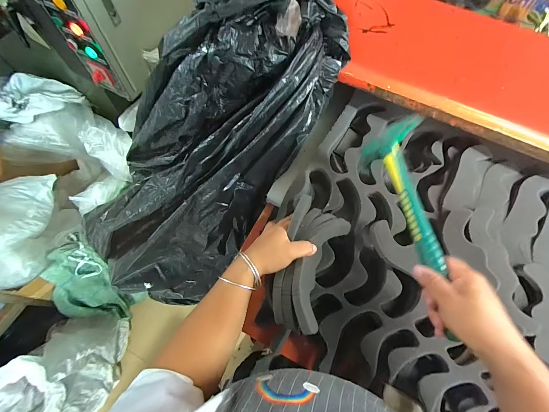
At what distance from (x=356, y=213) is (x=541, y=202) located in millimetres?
333

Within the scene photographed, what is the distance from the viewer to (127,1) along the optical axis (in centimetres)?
68.7

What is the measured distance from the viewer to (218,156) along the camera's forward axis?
48.7cm

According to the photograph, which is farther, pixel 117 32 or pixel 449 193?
pixel 117 32

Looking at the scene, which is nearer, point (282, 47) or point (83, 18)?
point (282, 47)

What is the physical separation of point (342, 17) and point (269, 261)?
415 mm

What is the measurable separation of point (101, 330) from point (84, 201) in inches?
21.67

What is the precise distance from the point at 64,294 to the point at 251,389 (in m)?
0.958

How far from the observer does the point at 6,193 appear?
87.2 centimetres

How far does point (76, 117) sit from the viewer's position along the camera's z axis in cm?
106.1

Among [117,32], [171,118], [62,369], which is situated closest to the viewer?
[171,118]

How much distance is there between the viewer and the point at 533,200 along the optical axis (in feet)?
1.569

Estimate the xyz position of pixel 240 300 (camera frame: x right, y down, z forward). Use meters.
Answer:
(-0.051, 0.142, 0.392)

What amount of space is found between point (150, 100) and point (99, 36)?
0.951ft

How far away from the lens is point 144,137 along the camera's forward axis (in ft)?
2.115

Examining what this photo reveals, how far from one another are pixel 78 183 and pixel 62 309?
0.631 meters

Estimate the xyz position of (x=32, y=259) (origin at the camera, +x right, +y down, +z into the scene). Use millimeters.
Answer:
(-748, 164, 810)

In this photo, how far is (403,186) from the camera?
0.382 meters

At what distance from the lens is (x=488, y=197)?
0.488 meters

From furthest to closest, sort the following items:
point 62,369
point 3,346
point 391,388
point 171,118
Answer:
1. point 3,346
2. point 62,369
3. point 171,118
4. point 391,388

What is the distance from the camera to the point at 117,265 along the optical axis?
59.5 centimetres

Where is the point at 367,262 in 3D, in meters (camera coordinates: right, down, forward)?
(0.169, 0.103, 0.479)
